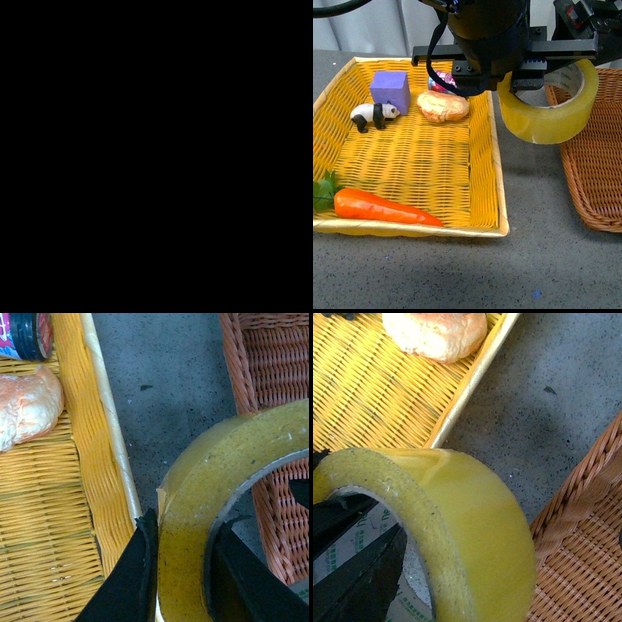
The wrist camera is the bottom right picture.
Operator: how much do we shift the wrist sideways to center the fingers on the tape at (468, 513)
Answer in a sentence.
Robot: The left/right displacement of the tape at (468, 513) relative to the tool tip is 0.014m left.
